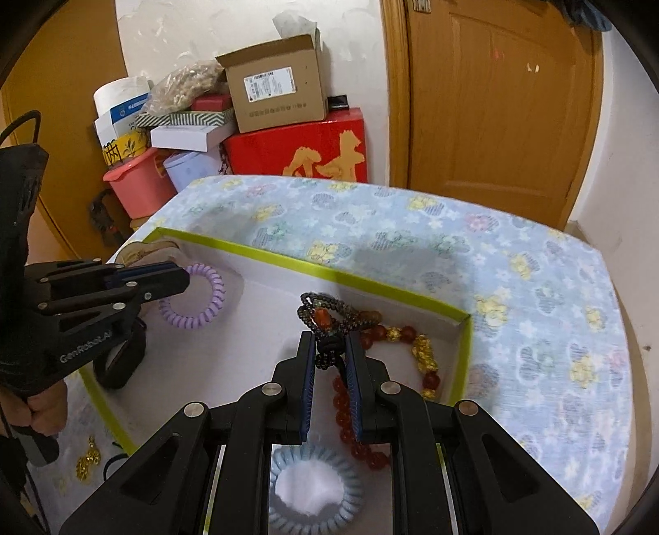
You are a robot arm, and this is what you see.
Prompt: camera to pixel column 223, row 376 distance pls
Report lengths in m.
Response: approx. 0.140 m

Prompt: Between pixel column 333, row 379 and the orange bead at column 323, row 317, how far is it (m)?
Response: approx. 0.035 m

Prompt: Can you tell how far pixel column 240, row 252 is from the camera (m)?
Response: approx. 0.175 m

